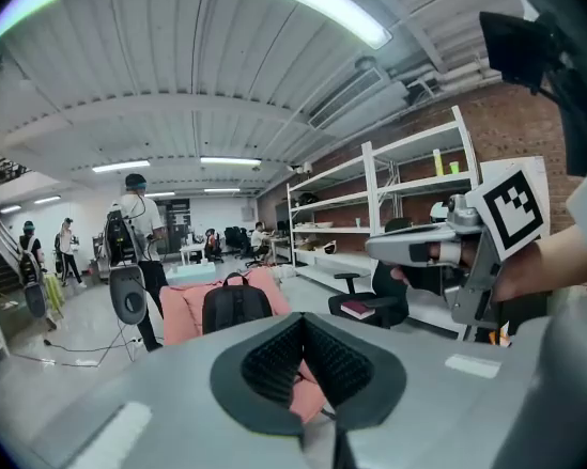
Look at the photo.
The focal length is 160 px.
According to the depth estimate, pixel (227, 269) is 4.62m from the camera.
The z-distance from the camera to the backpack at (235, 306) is 0.57m.
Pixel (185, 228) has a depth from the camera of 5.41m.
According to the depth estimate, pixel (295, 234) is 3.57m from the camera.
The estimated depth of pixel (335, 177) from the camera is 2.53m.
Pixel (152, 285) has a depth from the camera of 1.09m.
